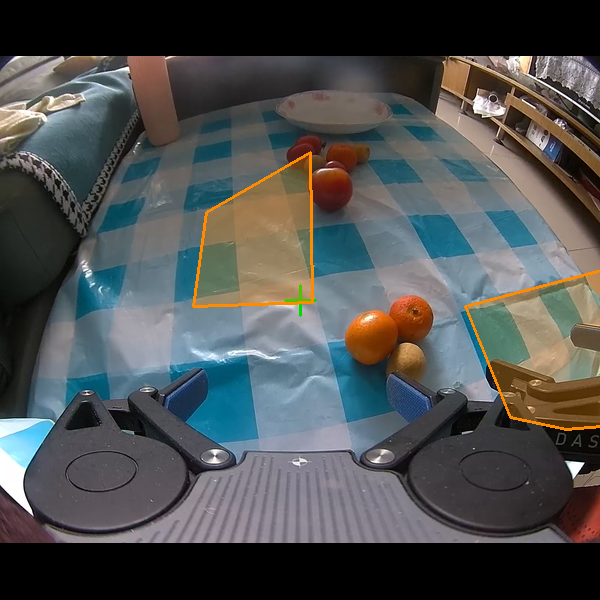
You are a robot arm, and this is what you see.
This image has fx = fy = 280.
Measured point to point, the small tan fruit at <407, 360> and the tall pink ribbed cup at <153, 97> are forty-seven centimetres apart.
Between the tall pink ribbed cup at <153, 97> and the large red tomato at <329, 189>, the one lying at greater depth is the tall pink ribbed cup.
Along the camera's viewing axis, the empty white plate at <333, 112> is thirty-nine centimetres out.
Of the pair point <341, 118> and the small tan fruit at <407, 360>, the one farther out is point <341, 118>.
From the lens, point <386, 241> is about twenty-four centimetres away.
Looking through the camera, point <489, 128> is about one hundred eight centimetres away.
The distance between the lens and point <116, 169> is thirty-three centimetres.
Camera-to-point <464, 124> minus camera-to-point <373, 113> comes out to seventy-six centimetres.
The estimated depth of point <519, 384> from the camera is nine centimetres.
